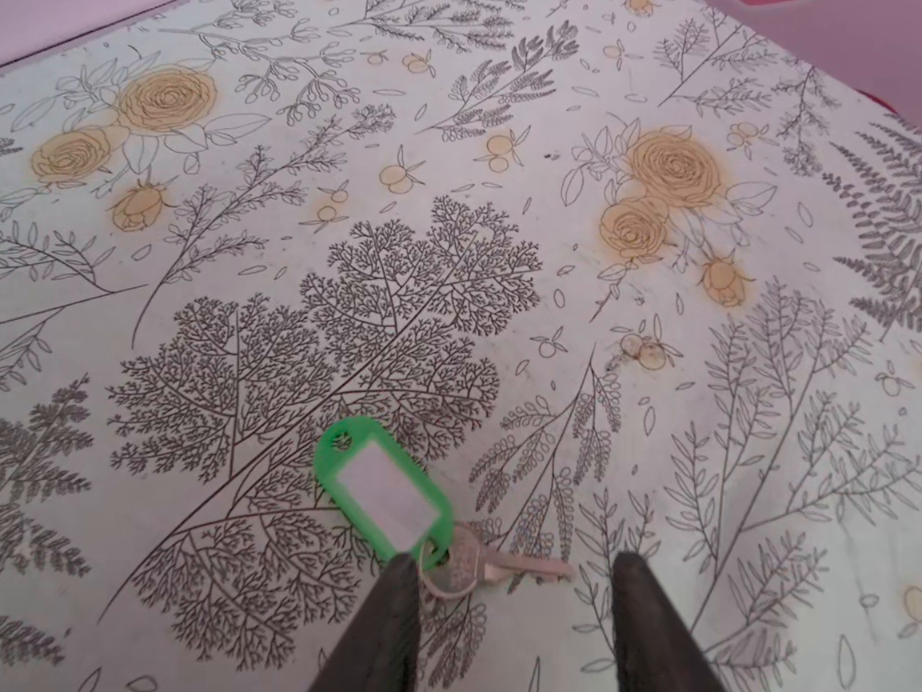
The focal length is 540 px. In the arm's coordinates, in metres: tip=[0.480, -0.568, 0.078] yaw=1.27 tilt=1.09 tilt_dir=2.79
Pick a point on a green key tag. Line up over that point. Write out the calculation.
Green key tag: pixel (389, 498)
Going straight down, the gripper lands at: (492, 621)
Error right in the image: about -0.031 m
Error up in the image: about 0.028 m
Image right, in the arm's axes = (cos(yaw), sin(yaw)) = (cos(1.27), sin(1.27)) = (0.296, 0.955)
Image up, in the arm's axes = (-sin(yaw), cos(yaw)) = (-0.955, 0.296)
Move = error right * image right + error up * image up = -0.031 * (0.296, 0.955) + 0.028 * (-0.955, 0.296) = (-0.036, -0.021) m
New position = tip + move = (0.480, -0.568) + (-0.036, -0.021) = (0.444, -0.589) m
Length of the move = sqrt((-0.036)^2 + (-0.021)^2) = 0.042 m
Lined up before moving (within 0.02 m)? 0.042 >= 0.02, so no
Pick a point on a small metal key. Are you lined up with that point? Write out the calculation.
Small metal key: pixel (479, 564)
Going straight down, the gripper lands at: (492, 621)
Error right in the image: about -0.004 m
Error up in the image: about 0.012 m
Image right, in the arm's axes = (cos(yaw), sin(yaw)) = (cos(1.27), sin(1.27)) = (0.296, 0.955)
Image up, in the arm's axes = (-sin(yaw), cos(yaw)) = (-0.955, 0.296)
Move = error right * image right + error up * image up = -0.004 * (0.296, 0.955) + 0.012 * (-0.955, 0.296) = (-0.013, 0.000) m
New position = tip + move = (0.480, -0.568) + (-0.013, 0.000) = (0.467, -0.568) m
Length of the move = sqrt((-0.013)^2 + 0.000^2) = 0.013 m
Lined up (within 0.02 m)? 0.013 < 0.02, so yes
